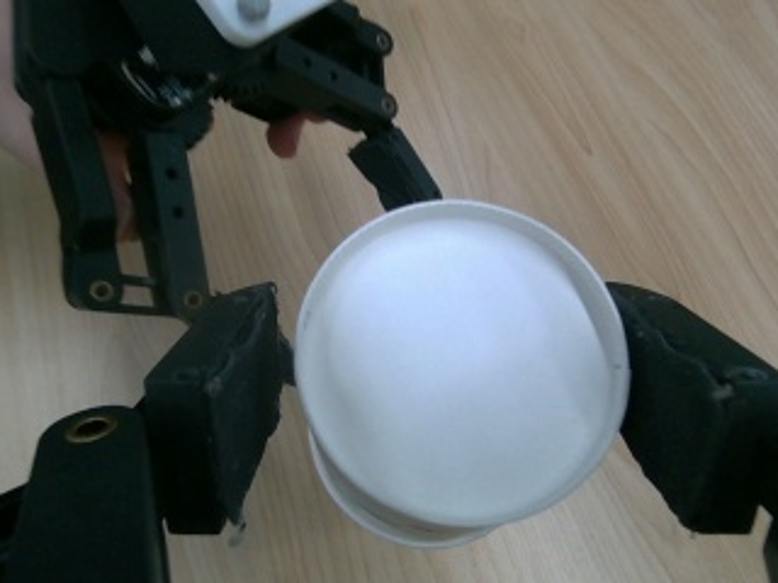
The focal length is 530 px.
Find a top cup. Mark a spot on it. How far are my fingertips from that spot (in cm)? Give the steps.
Where the fingertips would meet: at (437, 321), depth ≈ 11.2 cm
Top cup: at (463, 358), depth ≈ 8.5 cm
Forward = object depth − fingertip depth = 8.5 − 11.2 = -2.7 cm
Right of the fingertips ≈ 0.2 cm
Down from the fingertips ≈ 0.4 cm
Distance = √(forward² + right² + down²) = √((-2.7)² + 0.2² + 0.4²) = 2.7 cm
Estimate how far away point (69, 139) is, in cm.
12.6
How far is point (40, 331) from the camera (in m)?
0.268
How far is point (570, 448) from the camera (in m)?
0.087
